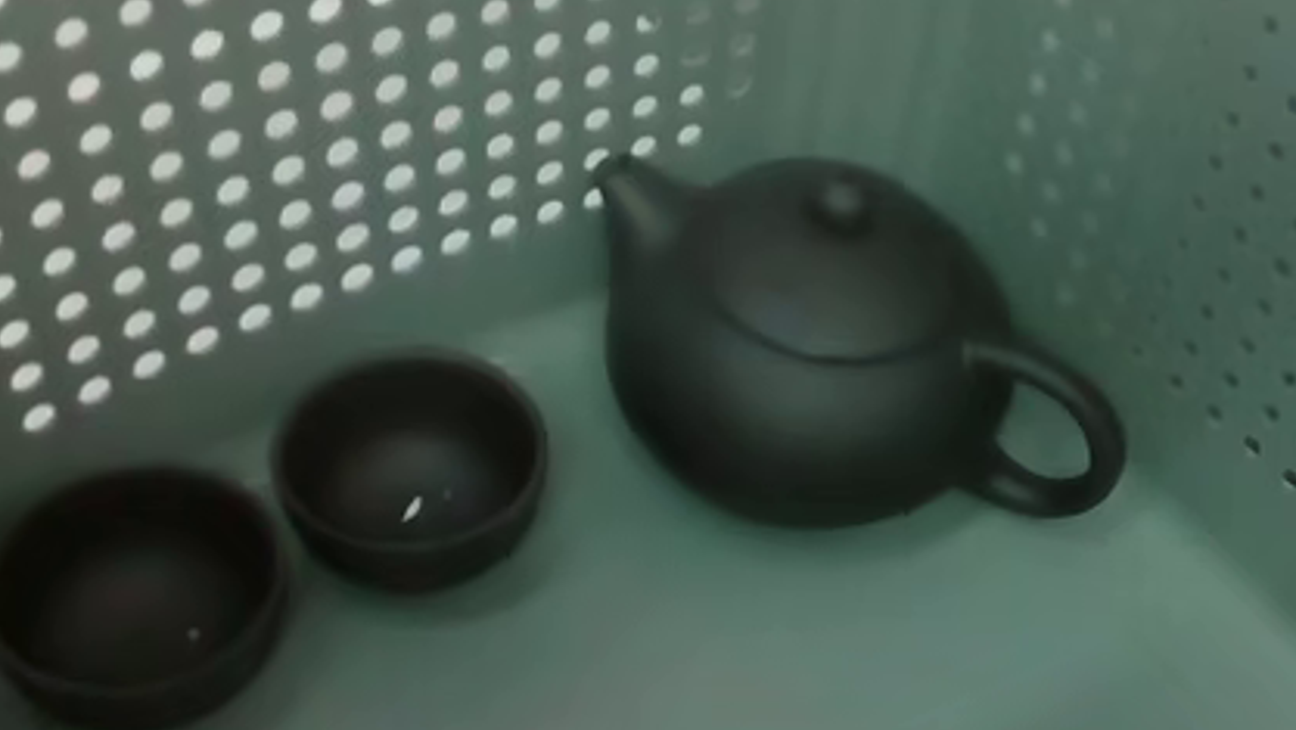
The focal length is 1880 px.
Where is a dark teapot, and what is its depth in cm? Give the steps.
Pixel: (812, 371)
Endpoints: (607, 343), (1036, 343)
Apparent size = 1036 - 607 = 429 px
True size ≈ 8.3 cm
Depth = focal length · true size / apparent size = 1880 · 8.3 / 429 = 36.4 cm
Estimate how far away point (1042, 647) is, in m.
0.364
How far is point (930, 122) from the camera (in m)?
0.391
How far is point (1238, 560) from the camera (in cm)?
38.1
